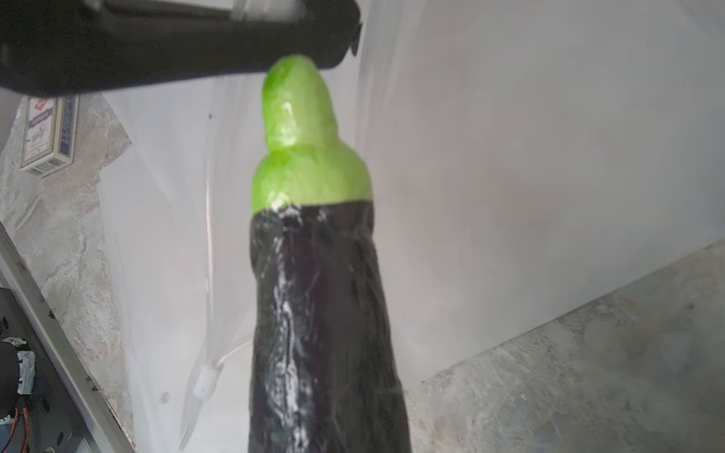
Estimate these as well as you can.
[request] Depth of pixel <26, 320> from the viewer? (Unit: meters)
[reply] Around 0.360 m.
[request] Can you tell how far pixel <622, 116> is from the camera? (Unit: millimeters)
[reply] It's roughly 184 mm from the lens.
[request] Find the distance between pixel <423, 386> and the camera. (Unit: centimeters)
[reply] Pixel <423, 386> sits about 18.9 cm away.
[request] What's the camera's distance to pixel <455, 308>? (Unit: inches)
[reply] Depth: 7.6 in.
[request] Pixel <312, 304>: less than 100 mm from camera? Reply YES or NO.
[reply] YES
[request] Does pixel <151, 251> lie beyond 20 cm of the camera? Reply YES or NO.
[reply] YES
